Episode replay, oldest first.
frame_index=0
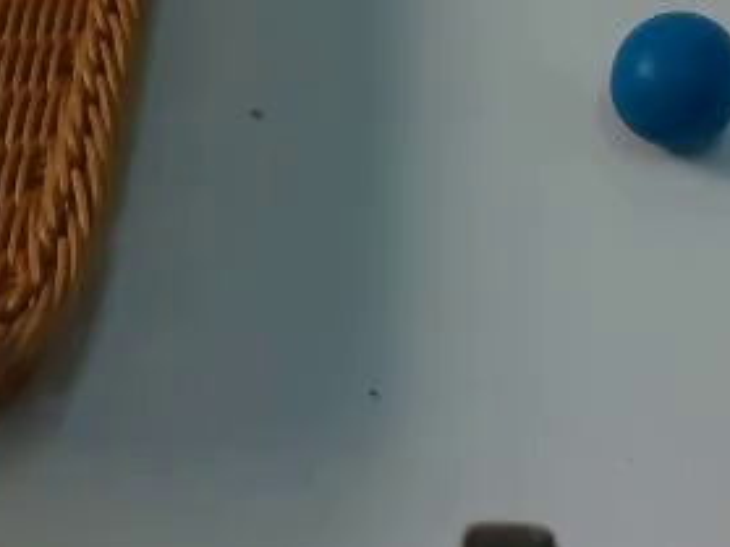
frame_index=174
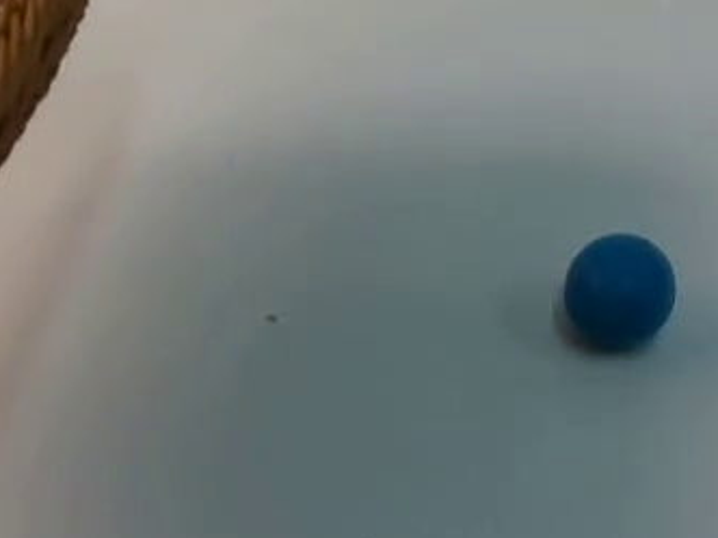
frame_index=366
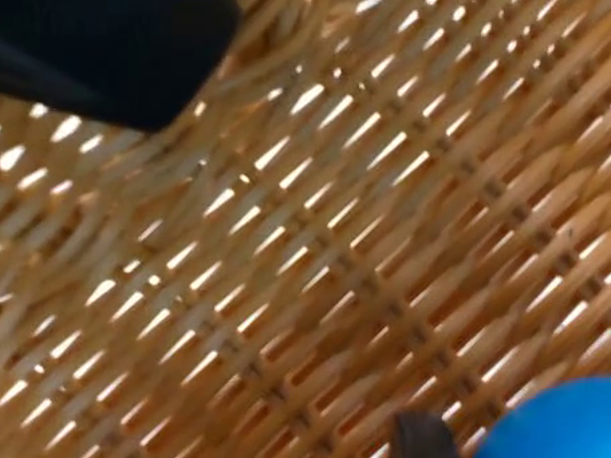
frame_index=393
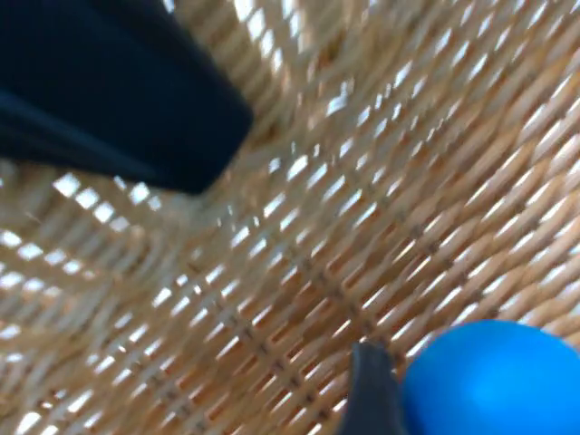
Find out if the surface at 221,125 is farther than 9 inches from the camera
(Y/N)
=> N
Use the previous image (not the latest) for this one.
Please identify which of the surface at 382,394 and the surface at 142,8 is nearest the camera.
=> the surface at 142,8
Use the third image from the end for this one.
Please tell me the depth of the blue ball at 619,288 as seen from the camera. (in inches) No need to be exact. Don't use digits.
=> nineteen inches
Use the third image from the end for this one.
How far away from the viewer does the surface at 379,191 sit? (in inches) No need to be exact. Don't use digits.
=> twenty-three inches
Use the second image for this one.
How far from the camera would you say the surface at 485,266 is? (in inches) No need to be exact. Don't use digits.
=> twenty-two inches
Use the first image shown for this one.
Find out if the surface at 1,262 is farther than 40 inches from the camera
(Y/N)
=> N
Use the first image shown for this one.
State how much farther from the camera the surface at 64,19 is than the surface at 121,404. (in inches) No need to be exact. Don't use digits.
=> three inches
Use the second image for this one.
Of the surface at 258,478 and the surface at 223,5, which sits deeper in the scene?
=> the surface at 223,5
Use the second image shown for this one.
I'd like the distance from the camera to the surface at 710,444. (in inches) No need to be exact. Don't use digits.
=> nineteen inches
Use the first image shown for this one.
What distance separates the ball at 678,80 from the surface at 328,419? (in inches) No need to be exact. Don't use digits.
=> six inches
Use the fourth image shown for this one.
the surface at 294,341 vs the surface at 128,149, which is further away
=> the surface at 294,341
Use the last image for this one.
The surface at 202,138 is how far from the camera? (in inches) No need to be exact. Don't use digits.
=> four inches
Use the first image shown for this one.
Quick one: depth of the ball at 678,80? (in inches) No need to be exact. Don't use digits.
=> nineteen inches
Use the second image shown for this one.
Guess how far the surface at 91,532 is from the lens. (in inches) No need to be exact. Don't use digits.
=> eighteen inches
